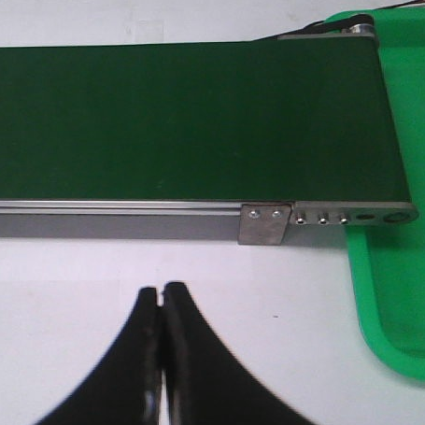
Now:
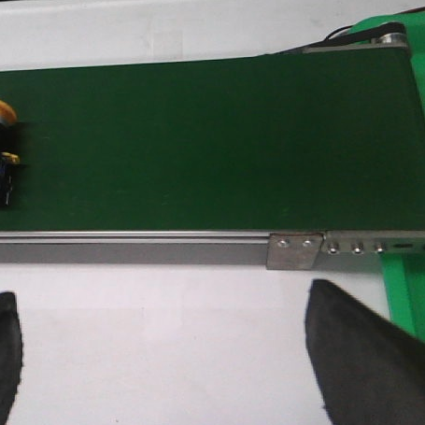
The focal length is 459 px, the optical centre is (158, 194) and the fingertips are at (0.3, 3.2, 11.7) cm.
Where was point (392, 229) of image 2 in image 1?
[356, 200]
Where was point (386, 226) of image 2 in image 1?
[349, 197]
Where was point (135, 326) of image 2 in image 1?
[111, 297]
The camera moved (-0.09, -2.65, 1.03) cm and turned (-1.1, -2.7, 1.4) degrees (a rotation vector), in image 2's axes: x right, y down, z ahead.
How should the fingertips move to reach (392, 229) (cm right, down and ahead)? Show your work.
Match in image 1: (356, 200)
Lens distortion: small
Without the rotation = (356, 200) rotated by (1.1, 2.7, -1.4) degrees = (382, 186)
Parallax in y = 186 − 229 = -43 px
Pixels from centre = 186 − 194 = -8 px
Depth = (focal length × move down − pixels from centre × move ahead) ÷ parallax = (459 × (-2.65) − (-8) × 1.03) ÷ (-43) = (-1216.35 − (-8.24)) ÷ (-43) = -1208.11 ÷ (-43) = 28.1 cm
Right of the camera = (x − centre x) × depth ÷ focal length = (392 − 158) × 28.1 ÷ 459 = 14.3 cm
Down from the camera = (y − centre y) × depth ÷ focal length = (229 − 194) × 28.1 ÷ 459 = 2.1 cm
Offset = (right, down, depth) − fingertips = (14.3, 2.1, 28.1) − (0.3, 3.2, 11.7) = (14.0, -1.1, 16.4) cm
Would the fingertips close on that exact spot? no
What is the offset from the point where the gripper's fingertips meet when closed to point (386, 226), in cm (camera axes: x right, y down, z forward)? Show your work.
Match in image 1: (349, 197)
Lens distortion: small
Without the rotation = (349, 197) rotated by (1.1, 2.7, -1.4) degrees = (375, 183)
Parallax in y = 183 − 226 = -43 px
Pixels from centre = 183 − 194 = -11 px
Depth = (focal length × move down − pixels from centre × move ahead) ÷ parallax = (459 × (-2.65) − (-11) × 1.03) ÷ (-43) = (-1216.35 − (-11.33)) ÷ (-43) = -1205.02 ÷ (-43) = 28.0 cm
Right of the camera ≈ 13.8 cm
Down from the camera ≈ 1.9 cm
Offset = (right, down, depth) − fingertips = (13.8, 1.9, 28.0) − (0.3, 3.2, 11.7) = (13.5, -1.3, 16.3) cm
Would the fingertips close on that exact spot? no
